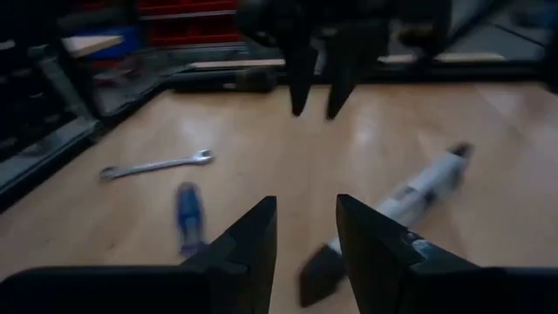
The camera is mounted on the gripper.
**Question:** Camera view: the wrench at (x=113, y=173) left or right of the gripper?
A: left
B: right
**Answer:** A

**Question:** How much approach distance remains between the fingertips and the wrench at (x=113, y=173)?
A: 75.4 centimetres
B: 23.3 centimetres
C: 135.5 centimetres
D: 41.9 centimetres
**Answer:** B

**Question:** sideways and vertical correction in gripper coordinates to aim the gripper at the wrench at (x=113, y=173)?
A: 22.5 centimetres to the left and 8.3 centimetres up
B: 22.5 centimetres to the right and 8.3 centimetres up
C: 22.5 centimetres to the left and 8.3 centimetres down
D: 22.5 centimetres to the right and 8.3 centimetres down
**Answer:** C

